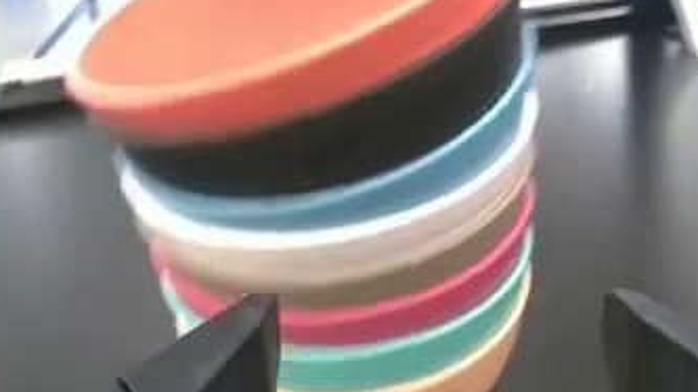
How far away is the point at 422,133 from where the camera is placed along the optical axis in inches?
7.02

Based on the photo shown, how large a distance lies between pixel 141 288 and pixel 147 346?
0.06 metres

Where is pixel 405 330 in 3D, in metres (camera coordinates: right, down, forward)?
(0.018, 0.042, 0.211)

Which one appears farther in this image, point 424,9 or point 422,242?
point 422,242

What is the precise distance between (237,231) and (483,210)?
0.235ft

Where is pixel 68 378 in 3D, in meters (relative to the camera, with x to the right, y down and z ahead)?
(-0.148, 0.097, 0.364)

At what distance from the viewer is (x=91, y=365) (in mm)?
370

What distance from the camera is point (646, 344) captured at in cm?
8.9

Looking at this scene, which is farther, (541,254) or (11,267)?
(11,267)

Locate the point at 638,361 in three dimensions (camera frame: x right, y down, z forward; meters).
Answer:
(0.040, 0.023, 0.092)

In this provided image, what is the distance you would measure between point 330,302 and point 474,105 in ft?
0.23

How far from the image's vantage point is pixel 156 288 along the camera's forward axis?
1.379ft

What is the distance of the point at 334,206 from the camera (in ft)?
0.60

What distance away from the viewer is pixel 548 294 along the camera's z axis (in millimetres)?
369

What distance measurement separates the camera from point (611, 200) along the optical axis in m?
0.44

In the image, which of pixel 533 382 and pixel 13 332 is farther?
pixel 13 332

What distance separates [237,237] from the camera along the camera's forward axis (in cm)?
19.2

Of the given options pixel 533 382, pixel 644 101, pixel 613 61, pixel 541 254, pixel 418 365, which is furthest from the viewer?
pixel 613 61

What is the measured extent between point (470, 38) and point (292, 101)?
0.05 meters

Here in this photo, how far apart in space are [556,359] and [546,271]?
0.07 meters

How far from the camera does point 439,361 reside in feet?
0.73

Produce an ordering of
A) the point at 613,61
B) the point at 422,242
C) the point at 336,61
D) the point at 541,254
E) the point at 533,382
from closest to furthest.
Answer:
the point at 336,61 < the point at 422,242 < the point at 533,382 < the point at 541,254 < the point at 613,61
